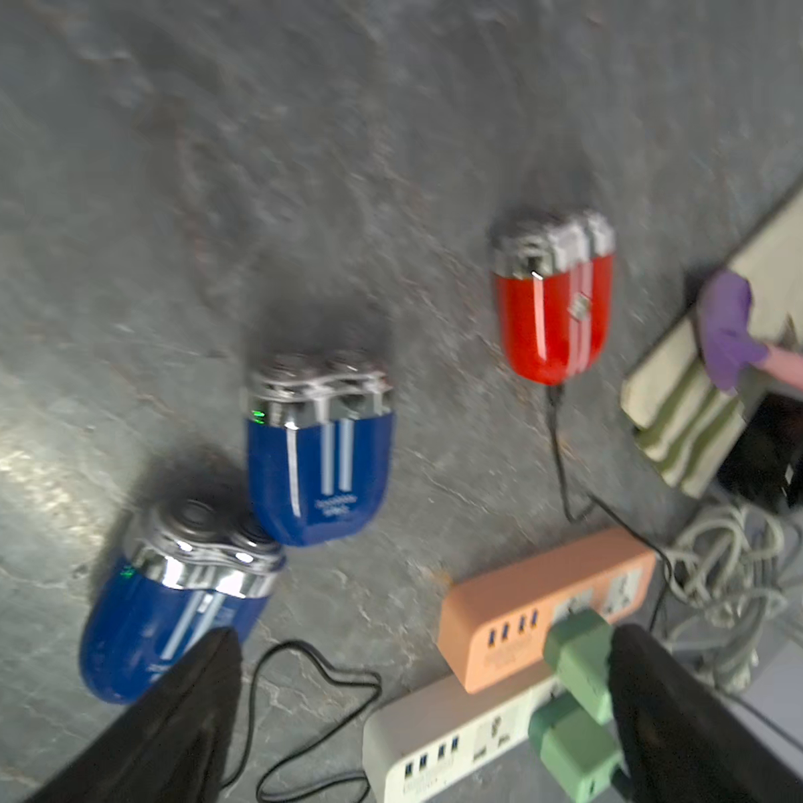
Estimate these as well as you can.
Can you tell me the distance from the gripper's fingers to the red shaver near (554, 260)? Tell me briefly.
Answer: 0.146 m.
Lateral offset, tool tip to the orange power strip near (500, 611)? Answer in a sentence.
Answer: I'd say 0.048 m to the right.
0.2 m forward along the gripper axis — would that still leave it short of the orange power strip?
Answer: no
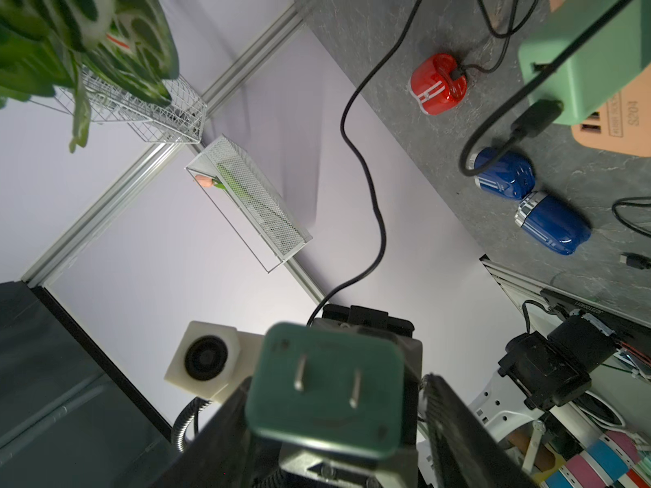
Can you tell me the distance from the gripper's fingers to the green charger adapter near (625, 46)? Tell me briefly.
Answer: 0.173 m.
